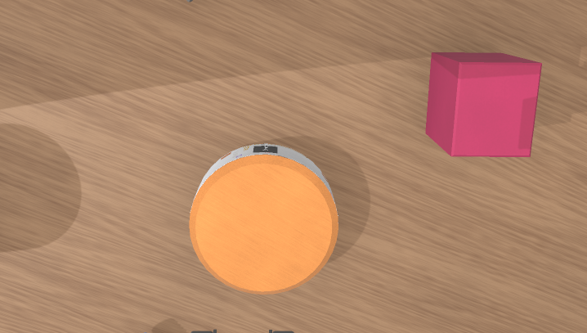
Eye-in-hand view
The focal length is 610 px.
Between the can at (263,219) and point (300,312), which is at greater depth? point (300,312)
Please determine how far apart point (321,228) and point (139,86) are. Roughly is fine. 0.13 metres
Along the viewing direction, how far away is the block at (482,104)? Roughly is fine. 0.31 metres
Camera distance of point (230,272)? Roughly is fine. 0.35 metres
